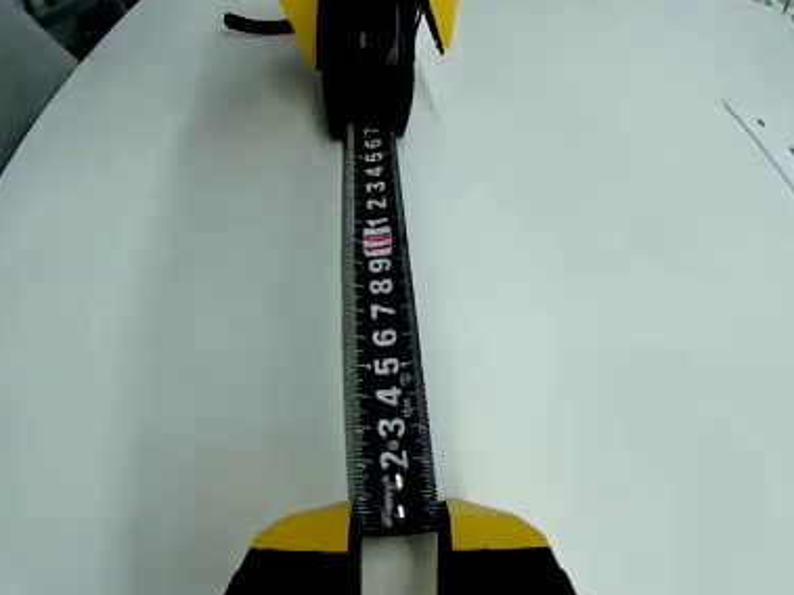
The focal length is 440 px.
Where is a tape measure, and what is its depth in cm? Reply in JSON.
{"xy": [392, 493], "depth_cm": 11.5}
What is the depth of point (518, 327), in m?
0.157
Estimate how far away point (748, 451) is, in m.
0.125
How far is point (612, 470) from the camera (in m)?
0.128
